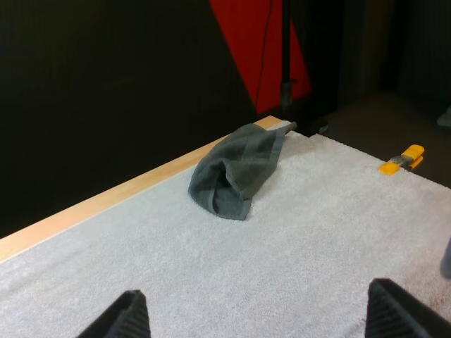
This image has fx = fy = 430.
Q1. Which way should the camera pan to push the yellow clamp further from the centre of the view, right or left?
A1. Left.

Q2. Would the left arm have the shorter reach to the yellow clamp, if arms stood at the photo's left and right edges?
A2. No.

